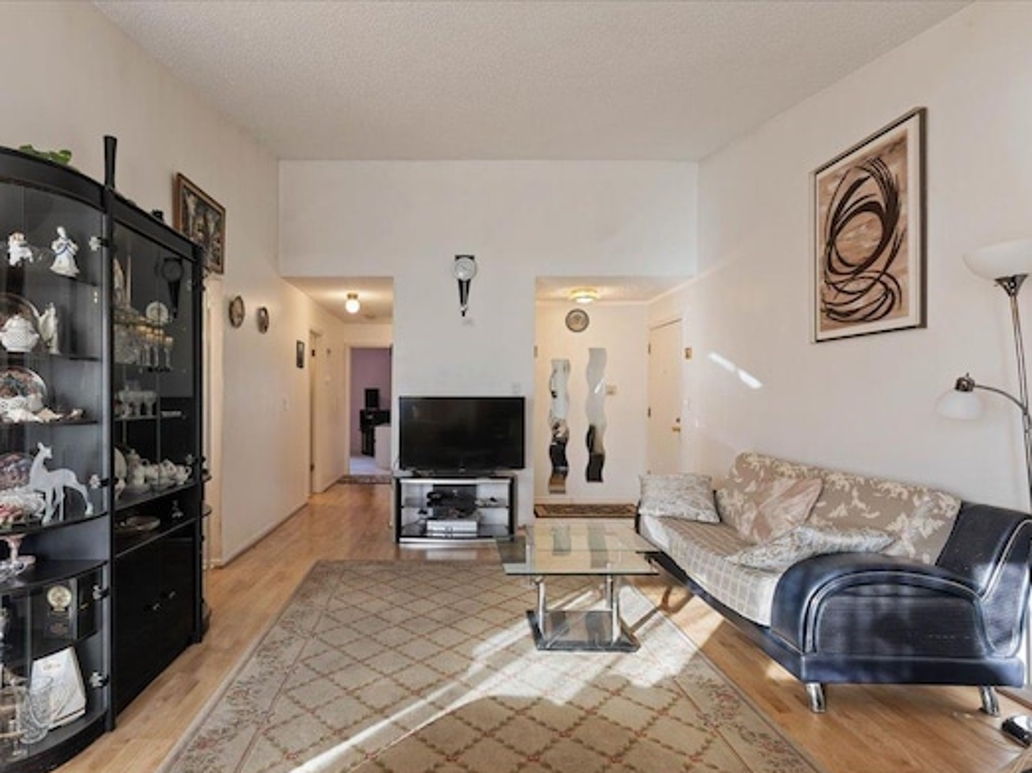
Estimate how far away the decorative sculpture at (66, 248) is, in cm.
207.2
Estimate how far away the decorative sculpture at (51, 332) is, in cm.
208.2
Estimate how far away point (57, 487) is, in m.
2.049
